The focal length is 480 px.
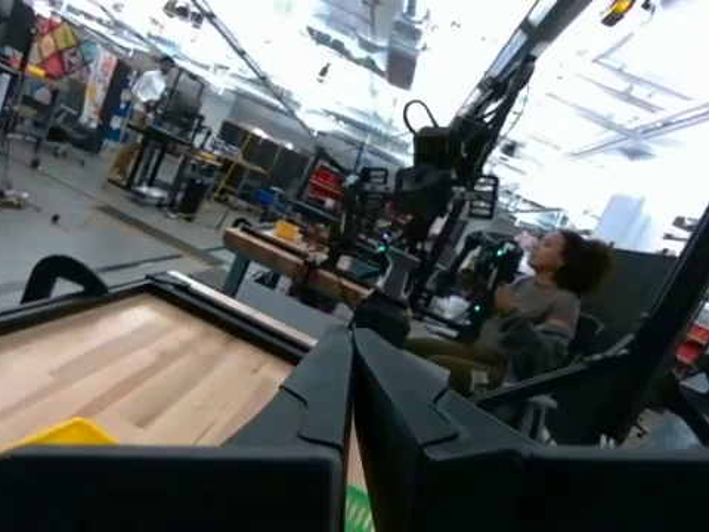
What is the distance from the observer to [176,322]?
698 mm

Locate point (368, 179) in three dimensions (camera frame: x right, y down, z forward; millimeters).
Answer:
(18, -122, 685)

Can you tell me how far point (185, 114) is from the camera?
210.00 inches

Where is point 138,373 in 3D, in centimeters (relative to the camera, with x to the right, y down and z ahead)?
(-24.1, 11.9, 51.1)

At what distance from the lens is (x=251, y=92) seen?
5.33 metres

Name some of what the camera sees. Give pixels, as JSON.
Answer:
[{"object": "person", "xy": [542, 296]}]

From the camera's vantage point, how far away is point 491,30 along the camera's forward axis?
4349mm

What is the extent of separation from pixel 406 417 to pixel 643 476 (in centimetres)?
3.3

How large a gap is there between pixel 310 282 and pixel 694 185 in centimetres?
418.8

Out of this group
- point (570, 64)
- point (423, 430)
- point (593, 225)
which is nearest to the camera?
point (423, 430)

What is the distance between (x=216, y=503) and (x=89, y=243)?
4173 millimetres

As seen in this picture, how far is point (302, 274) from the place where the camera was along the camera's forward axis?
1822 millimetres

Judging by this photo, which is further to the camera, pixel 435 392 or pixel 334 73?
pixel 334 73

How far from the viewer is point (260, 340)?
762 mm

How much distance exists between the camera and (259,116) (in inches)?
212.48

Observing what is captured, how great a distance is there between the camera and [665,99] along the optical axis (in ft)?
14.15

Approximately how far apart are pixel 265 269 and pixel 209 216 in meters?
4.13

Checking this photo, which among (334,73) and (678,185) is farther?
(334,73)
